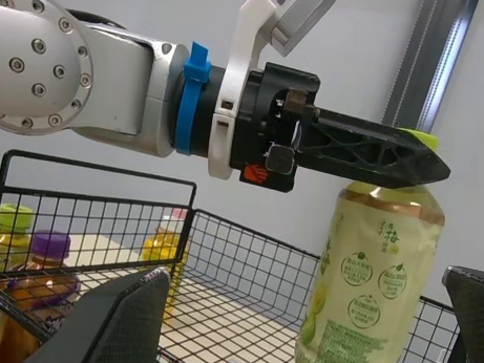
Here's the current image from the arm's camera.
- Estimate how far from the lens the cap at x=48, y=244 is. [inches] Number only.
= 13
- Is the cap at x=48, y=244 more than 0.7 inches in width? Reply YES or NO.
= YES
